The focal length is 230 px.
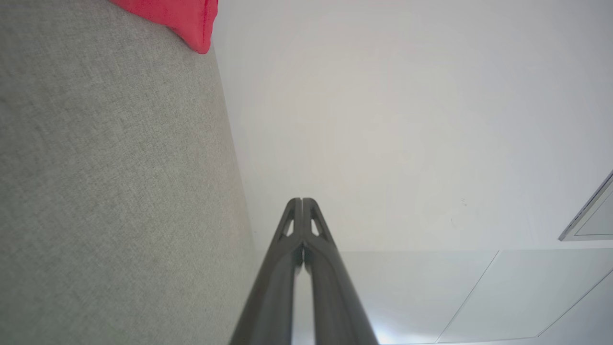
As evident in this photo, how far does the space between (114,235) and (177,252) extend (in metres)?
0.080

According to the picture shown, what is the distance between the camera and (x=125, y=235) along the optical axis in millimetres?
166

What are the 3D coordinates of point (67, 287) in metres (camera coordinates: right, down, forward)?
(-0.137, 0.060, 0.126)

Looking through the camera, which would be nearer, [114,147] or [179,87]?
[114,147]

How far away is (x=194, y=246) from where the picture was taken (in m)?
0.266

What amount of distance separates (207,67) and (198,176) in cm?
15.5

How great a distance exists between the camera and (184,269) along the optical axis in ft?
0.801

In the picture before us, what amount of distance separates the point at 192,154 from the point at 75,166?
0.139m

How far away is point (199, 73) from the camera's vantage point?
0.293 metres

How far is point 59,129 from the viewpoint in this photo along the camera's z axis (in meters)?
0.121

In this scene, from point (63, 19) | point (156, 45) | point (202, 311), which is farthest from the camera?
point (202, 311)

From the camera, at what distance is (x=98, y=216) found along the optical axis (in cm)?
14.5

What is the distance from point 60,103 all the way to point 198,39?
16.1 centimetres

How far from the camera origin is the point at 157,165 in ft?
0.661

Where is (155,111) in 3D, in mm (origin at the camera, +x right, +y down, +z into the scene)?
(-130, -61, 198)

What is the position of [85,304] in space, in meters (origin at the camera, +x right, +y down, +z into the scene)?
(-0.137, 0.075, 0.137)

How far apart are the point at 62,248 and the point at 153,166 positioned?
8.9cm

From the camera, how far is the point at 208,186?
0.316 m

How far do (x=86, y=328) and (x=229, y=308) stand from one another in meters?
0.261

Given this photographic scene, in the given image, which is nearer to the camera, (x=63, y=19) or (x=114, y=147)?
(x=63, y=19)

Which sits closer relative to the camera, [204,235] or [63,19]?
[63,19]

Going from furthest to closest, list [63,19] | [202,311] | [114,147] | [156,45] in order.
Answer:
[202,311], [156,45], [114,147], [63,19]

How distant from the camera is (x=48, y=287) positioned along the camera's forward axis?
0.116 meters
